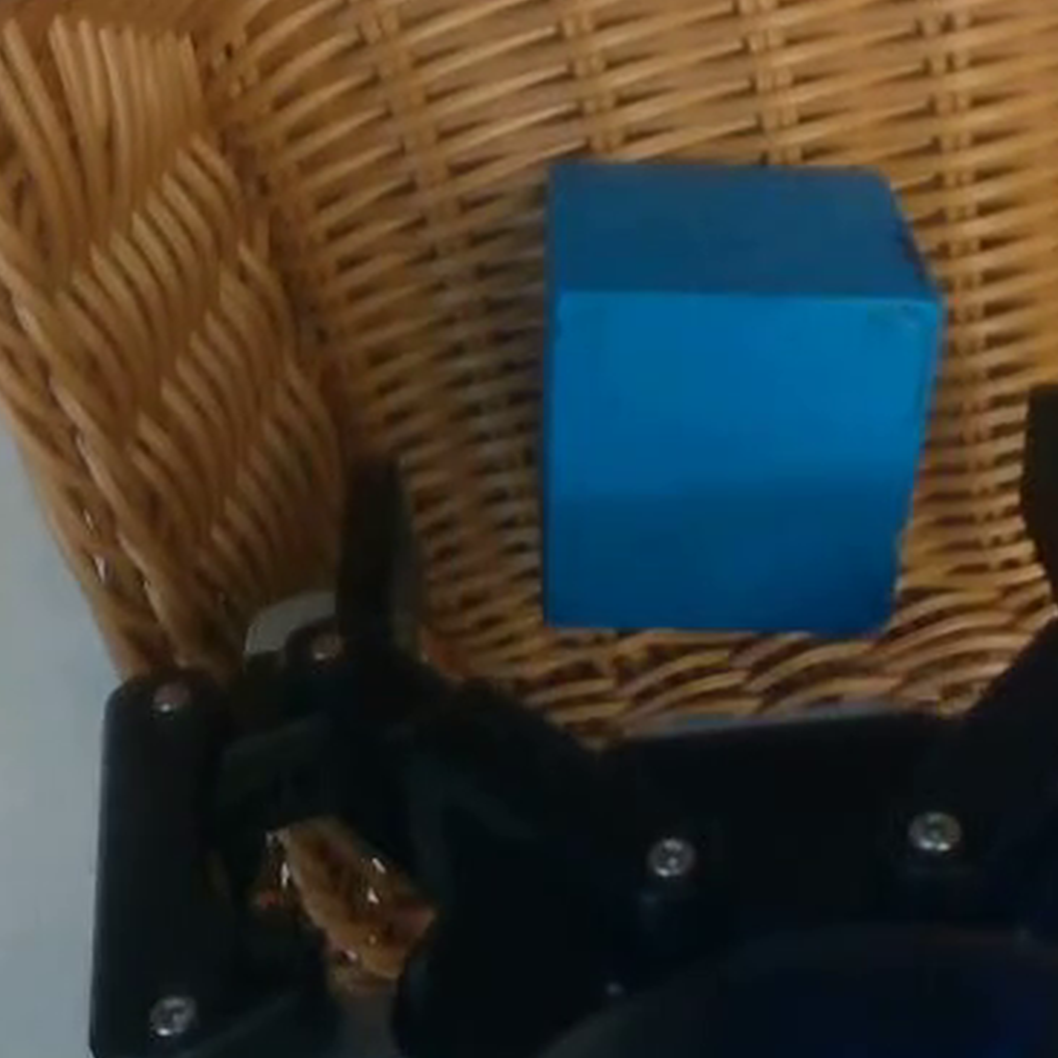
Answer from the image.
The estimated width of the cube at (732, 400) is 5.0 centimeters.
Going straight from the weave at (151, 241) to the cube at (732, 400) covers 8.5 centimeters.
